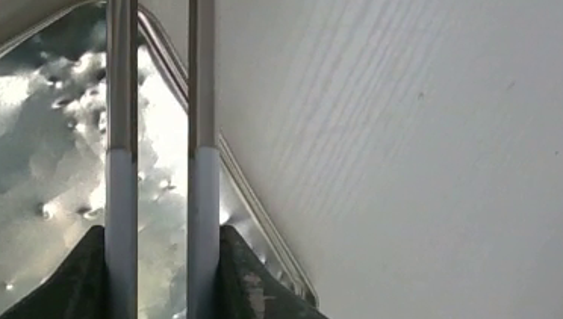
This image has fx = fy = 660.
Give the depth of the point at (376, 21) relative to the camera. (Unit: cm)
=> Somewhere near 24.4 centimetres.
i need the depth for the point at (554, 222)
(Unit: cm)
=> Close to 35.1 centimetres.
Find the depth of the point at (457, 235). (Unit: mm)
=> 325 millimetres, roughly.
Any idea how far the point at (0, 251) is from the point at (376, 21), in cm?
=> My estimate is 15.8 centimetres.
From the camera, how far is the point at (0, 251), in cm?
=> Its depth is about 22.1 centimetres.
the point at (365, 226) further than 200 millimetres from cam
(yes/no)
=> Yes
